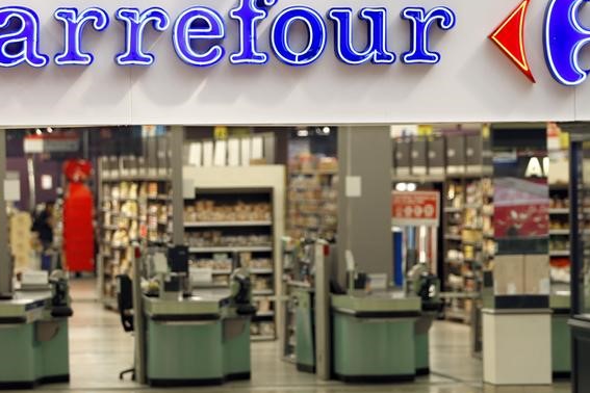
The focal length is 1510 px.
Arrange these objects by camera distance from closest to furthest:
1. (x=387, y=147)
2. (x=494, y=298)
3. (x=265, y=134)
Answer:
(x=494, y=298) → (x=387, y=147) → (x=265, y=134)

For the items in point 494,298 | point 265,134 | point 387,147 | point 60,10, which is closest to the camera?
point 60,10

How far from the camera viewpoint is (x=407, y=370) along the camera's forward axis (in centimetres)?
1474

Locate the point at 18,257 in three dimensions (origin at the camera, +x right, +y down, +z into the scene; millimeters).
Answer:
(-5130, 1128, 27906)

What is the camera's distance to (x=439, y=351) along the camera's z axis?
57.1ft

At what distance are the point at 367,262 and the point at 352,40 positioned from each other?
9.09 metres

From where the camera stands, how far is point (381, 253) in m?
17.3

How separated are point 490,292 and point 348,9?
218 inches

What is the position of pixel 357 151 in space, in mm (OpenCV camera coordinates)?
(696, -505, 16842)

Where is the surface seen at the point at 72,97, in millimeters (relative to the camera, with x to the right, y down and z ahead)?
(-1220, -544, 8258)

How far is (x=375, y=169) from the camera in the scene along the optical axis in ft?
55.7

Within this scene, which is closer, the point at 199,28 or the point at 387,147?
the point at 199,28

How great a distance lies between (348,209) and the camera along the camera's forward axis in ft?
56.4

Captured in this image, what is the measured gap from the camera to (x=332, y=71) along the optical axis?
331 inches

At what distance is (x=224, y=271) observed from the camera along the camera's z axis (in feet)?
62.0

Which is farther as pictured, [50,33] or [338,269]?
[338,269]

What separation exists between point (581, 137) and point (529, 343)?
2.18m

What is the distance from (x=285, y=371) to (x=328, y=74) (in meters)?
7.67

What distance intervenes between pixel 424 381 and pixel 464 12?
6.95 m

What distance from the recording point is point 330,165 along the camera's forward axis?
779 inches

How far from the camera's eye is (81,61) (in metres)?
8.21

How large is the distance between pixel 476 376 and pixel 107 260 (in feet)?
33.0
